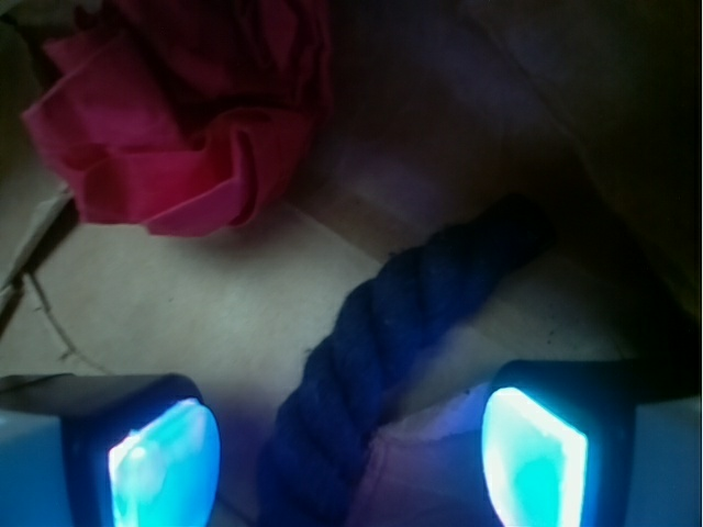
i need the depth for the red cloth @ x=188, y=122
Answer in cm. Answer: roughly 5.7 cm
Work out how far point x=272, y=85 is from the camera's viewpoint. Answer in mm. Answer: roughly 66 mm
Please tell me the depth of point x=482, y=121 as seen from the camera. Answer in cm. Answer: roughly 8.3 cm
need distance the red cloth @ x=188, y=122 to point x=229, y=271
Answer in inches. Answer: roughly 1.5 in
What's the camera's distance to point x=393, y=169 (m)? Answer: roughly 0.085 m
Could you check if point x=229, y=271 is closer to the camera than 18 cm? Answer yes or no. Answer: yes
